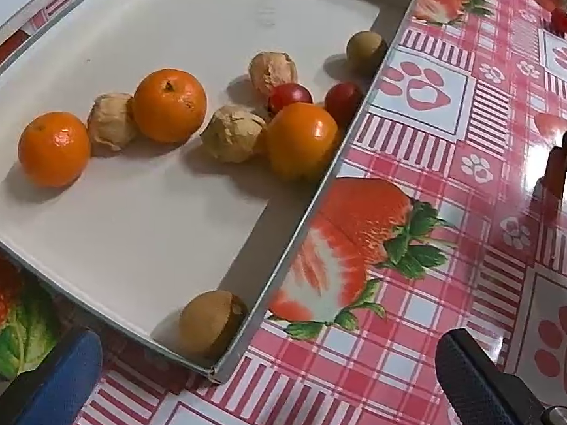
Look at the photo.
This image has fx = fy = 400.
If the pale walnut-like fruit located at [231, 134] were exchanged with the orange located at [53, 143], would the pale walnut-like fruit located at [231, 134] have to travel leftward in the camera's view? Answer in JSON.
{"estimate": "yes"}
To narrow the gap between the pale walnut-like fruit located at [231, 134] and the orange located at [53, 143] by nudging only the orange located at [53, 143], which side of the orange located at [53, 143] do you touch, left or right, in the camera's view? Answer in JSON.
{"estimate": "left"}
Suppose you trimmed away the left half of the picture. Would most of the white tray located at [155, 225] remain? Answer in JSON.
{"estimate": "no"}
